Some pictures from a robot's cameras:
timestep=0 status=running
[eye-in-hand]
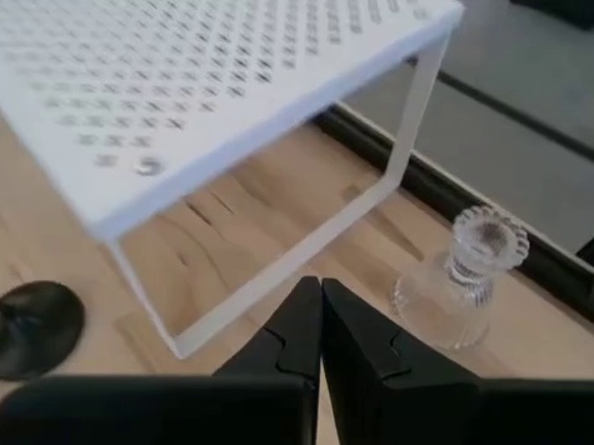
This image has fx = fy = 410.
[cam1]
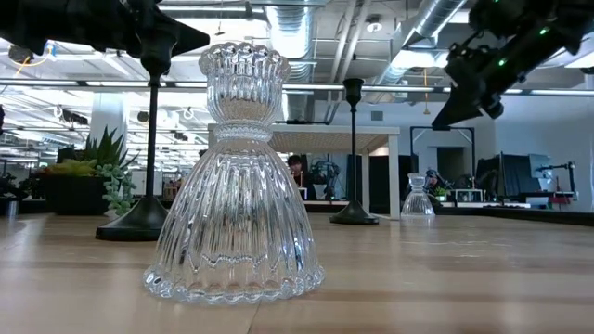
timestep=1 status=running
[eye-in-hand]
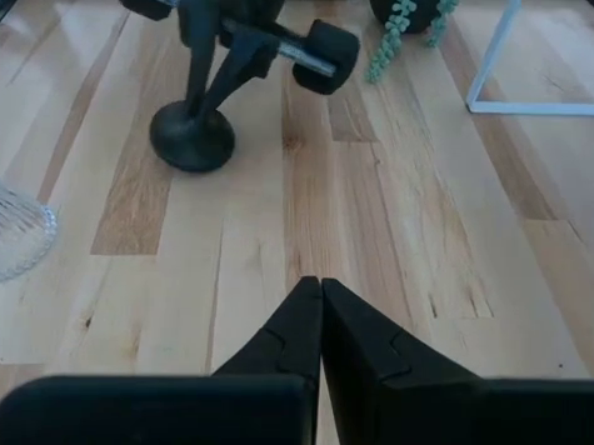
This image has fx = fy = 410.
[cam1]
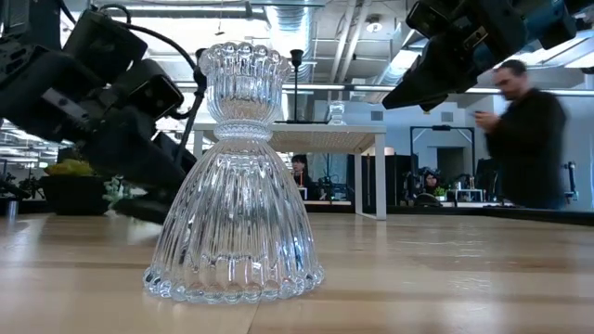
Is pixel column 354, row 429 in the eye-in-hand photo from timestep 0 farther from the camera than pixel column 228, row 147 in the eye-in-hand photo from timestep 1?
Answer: no
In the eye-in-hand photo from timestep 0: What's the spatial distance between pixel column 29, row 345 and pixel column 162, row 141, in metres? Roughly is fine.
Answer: about 0.18 meters
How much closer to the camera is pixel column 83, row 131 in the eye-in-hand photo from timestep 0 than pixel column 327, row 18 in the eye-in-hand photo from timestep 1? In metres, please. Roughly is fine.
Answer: 0.31 meters
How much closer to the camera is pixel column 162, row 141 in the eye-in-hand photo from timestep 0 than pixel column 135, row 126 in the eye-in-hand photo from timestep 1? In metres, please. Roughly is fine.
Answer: 0.19 meters
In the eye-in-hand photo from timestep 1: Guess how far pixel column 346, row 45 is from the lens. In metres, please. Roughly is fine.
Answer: about 0.29 meters
